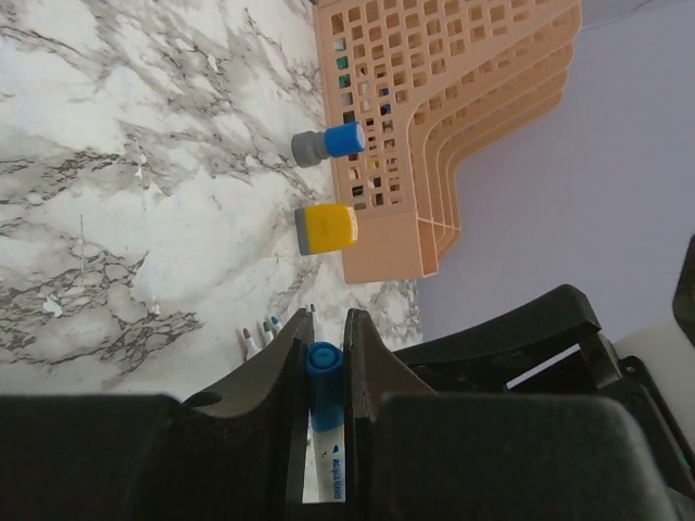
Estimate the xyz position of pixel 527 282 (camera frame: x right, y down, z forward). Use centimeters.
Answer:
(30.0, 2.8, 72.4)

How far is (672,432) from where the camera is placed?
13.5 cm

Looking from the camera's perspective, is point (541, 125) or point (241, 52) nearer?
point (241, 52)

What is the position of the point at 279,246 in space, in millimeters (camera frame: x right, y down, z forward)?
(-60, -16, 358)

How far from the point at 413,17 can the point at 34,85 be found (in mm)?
373

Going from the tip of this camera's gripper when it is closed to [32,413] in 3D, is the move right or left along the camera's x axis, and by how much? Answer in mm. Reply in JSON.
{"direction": "left", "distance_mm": 18}

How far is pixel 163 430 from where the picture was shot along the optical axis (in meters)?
0.034

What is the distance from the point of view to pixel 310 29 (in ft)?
1.534

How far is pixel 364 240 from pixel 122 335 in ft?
0.956

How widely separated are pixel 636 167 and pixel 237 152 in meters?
0.629

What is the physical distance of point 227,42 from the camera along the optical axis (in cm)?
32.1

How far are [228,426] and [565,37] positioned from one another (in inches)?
21.36

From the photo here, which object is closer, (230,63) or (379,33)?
(230,63)

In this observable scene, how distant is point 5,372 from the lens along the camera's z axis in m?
0.163

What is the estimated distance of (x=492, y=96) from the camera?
0.544 metres

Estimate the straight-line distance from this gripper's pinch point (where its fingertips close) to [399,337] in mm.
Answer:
505

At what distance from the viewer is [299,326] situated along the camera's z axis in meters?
0.122

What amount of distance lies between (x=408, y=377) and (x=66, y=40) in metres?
0.228

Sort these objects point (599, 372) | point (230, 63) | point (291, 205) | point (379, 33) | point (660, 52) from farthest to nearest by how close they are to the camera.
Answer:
1. point (660, 52)
2. point (379, 33)
3. point (291, 205)
4. point (230, 63)
5. point (599, 372)

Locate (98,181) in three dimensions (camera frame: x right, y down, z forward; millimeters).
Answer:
(-125, -42, 208)

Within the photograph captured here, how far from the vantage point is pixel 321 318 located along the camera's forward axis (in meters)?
0.413

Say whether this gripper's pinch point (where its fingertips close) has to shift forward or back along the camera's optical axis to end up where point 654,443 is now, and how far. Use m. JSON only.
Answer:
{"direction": "back", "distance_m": 0.023}

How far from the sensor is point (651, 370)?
5.85 inches

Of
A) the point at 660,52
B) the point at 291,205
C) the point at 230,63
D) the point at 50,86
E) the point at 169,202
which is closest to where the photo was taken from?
the point at 50,86

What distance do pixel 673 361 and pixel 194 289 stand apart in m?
0.239

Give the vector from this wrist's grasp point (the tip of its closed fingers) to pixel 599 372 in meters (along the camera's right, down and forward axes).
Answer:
(0.096, 0.020, 0.002)

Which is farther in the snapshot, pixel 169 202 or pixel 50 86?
pixel 169 202
